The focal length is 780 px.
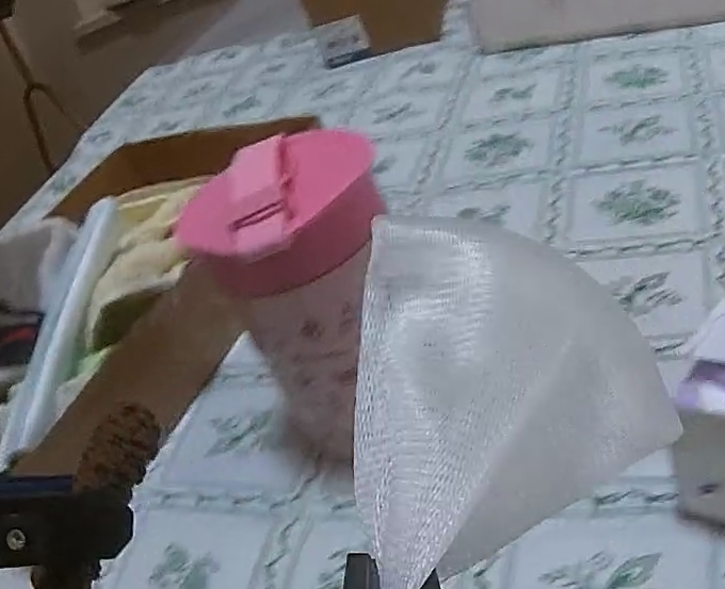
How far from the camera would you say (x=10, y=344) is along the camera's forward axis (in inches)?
19.14

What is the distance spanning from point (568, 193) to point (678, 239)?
0.294 feet

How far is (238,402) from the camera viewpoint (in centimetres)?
44.5

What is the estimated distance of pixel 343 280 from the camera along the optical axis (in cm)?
32.6

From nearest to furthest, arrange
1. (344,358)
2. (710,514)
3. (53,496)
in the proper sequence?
(53,496), (710,514), (344,358)

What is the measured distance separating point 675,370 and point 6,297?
449mm

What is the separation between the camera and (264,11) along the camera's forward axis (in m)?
1.095

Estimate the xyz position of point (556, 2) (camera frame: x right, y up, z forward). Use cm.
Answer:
(16.6, 25.8, 65.1)

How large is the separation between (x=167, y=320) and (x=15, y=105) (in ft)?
5.337

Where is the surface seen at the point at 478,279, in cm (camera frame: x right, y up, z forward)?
(2.2, 0.3, 14.9)

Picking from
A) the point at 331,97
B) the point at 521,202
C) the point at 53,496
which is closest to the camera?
the point at 53,496

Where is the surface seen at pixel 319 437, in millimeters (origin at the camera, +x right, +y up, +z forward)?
(-21, -69, 380)

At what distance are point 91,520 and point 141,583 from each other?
0.184 meters

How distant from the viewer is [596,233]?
449mm

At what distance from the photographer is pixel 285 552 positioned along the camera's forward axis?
0.351m

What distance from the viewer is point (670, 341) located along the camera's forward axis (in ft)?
1.184

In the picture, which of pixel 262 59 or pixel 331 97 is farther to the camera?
pixel 262 59

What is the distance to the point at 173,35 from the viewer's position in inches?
71.43

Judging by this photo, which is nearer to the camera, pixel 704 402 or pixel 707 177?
pixel 704 402

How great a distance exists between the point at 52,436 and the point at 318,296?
0.160m

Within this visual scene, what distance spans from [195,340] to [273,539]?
5.67 inches

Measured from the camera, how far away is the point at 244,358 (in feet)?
1.556

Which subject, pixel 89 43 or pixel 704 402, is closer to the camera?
pixel 704 402
